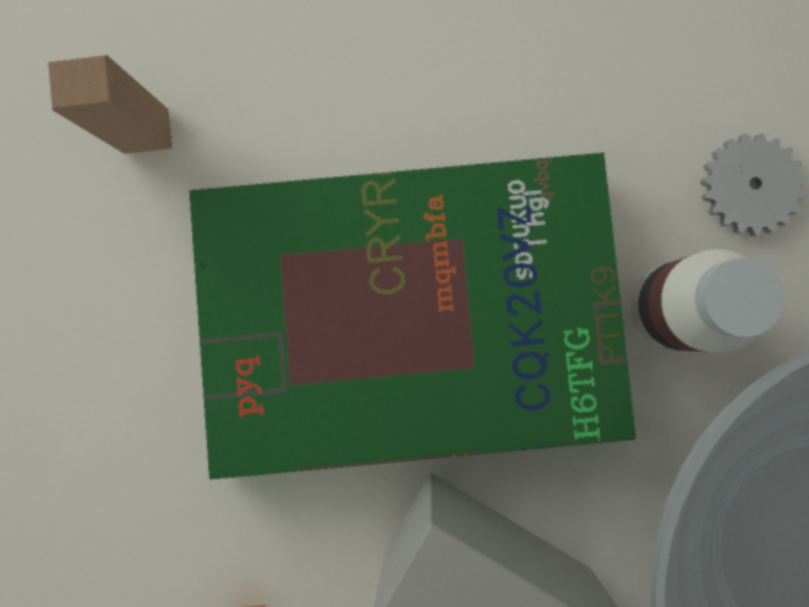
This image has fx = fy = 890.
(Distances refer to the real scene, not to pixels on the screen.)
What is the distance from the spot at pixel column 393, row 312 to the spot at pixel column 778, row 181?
Around 7.7 inches
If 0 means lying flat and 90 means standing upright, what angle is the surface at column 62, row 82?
Around 0°
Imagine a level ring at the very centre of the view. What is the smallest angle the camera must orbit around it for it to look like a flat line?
Around 87°
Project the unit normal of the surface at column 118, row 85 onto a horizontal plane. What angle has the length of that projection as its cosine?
Around 0°
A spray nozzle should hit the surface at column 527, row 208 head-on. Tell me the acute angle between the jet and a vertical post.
Around 0°
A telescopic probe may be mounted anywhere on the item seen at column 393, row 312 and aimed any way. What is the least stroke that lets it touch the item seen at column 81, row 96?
Around 1.2 inches
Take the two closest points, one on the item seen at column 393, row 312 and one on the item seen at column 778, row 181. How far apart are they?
Around 2.0 inches
